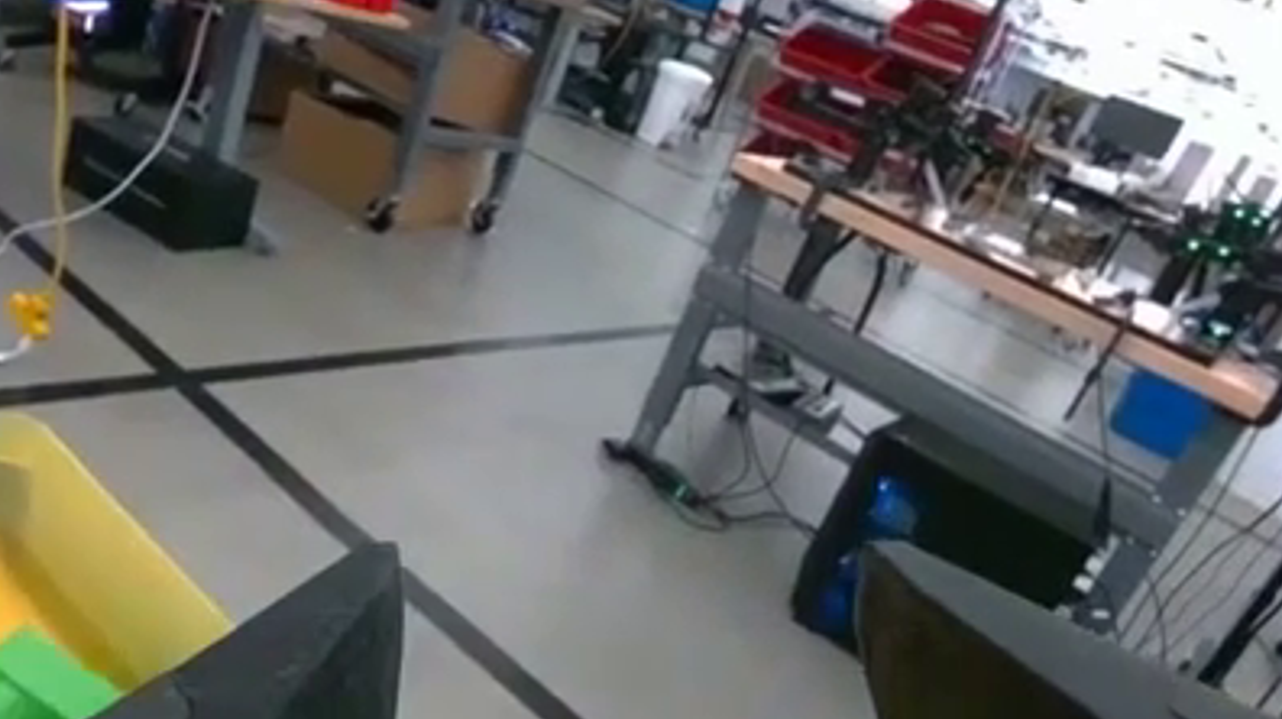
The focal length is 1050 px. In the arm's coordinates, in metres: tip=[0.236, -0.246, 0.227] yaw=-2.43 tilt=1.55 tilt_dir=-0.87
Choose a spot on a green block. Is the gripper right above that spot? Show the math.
Green block: at (30, 707)
Going straight down, the gripper lands: below the image
Offset right in the image ≈ -0.108 m
Offset up in the image ≈ 0.174 m
Image right, in the arm's axes = (cos(yaw), sin(yaw)) = (cos(-2.43), sin(-2.43)) = (-0.757, -0.653)
Image up, in the arm's axes = (-sin(yaw), cos(yaw)) = (0.653, -0.757)
Move = offset right × image right + offset up × image up = -0.108 × (-0.757, -0.653) + 0.174 × (0.653, -0.757) = (0.195, -0.061) m
New position = tip + move = (0.236, -0.246) + (0.195, -0.061) = (0.431, -0.307) m
Length of the move = √(0.195² + (-0.061)²) = 0.204 m
Lined up (within 0.02 m)? 0.204 ≥ 0.02, so no
